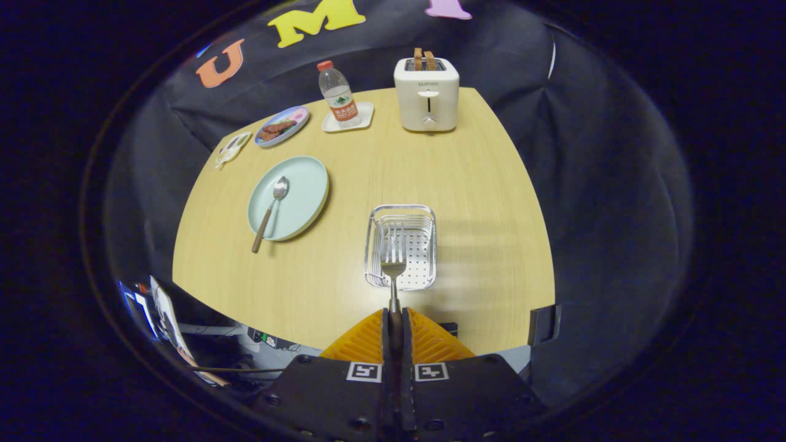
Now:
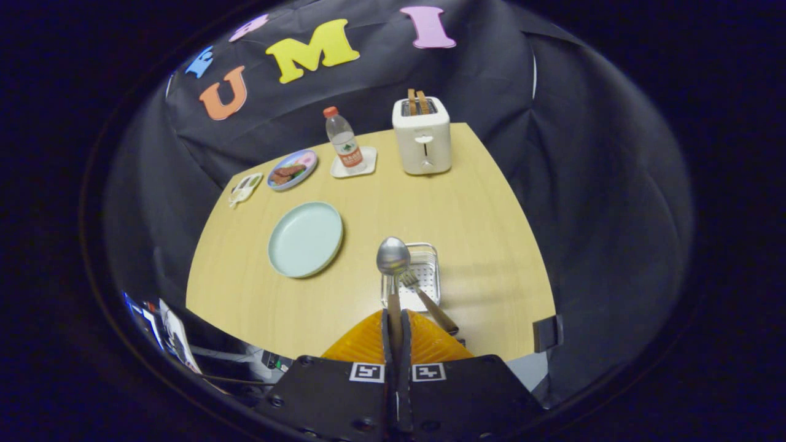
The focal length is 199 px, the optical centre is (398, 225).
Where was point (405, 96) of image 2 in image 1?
[411, 55]
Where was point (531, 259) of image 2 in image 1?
[535, 235]
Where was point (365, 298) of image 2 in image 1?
[349, 264]
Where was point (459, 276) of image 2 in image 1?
[455, 244]
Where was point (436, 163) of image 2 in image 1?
[439, 120]
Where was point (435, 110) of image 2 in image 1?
[442, 68]
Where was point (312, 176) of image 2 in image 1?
[301, 131]
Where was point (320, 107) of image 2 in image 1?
[315, 64]
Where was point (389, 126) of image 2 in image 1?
[390, 85]
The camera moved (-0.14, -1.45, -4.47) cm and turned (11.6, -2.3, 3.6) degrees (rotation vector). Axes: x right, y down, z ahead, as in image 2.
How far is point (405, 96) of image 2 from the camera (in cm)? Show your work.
Same point in image 1: (411, 55)
Lens distortion: too large to triangulate
Estimated depth: about 61.6 cm
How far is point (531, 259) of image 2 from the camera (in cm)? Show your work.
Same point in image 1: (535, 235)
Lens distortion: too large to triangulate
Estimated depth: about 30.9 cm
